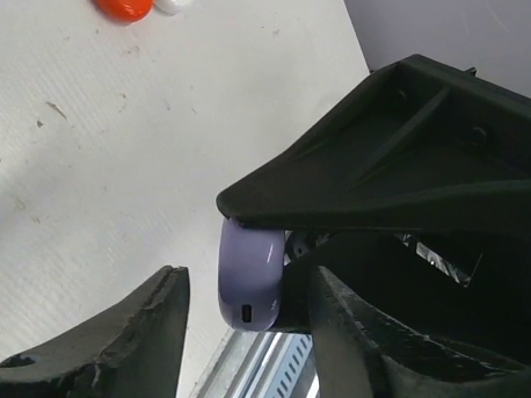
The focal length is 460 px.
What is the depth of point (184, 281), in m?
0.144
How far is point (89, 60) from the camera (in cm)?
31.6
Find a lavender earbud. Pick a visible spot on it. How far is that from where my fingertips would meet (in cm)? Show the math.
Where the fingertips would meet: at (246, 274), depth: about 14.9 cm
Lavender earbud: at (252, 254), depth: about 13.5 cm
Forward = object depth - fingertip depth = 13.5 - 14.9 = -1.4 cm
Right of the fingertips: about 0.2 cm
Down from the fingertips: about -0.8 cm
Total distance = sqrt(forward^2 + right^2 + down^2) = sqrt((-1.4)^2 + 0.2^2 + (-0.8)^2) = 1.6 cm
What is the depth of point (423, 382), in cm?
5.2
